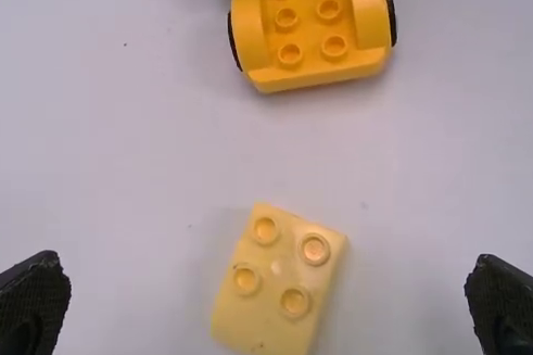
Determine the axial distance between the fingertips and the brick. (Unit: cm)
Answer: 2 cm
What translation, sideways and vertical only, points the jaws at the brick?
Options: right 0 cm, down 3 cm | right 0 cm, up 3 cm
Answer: right 0 cm, down 3 cm
